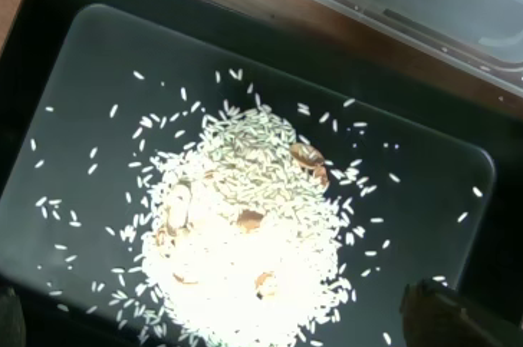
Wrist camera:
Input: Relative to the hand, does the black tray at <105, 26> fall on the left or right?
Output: left
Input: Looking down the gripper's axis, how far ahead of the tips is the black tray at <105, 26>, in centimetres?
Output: 18.7 centimetres
